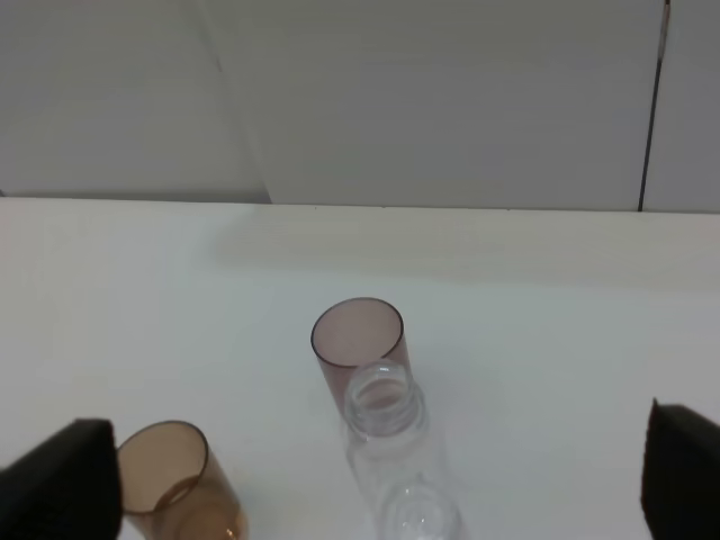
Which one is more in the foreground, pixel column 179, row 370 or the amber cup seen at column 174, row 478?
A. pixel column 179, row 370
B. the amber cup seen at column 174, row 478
B

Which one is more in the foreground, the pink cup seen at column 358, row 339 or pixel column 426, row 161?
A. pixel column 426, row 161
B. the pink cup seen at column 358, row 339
B

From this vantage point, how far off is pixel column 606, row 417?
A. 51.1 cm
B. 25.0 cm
A

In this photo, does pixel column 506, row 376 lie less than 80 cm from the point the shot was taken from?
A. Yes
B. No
A

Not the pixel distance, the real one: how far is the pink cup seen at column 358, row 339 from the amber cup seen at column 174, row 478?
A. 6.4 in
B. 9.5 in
A

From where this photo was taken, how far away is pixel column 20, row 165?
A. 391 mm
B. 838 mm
B

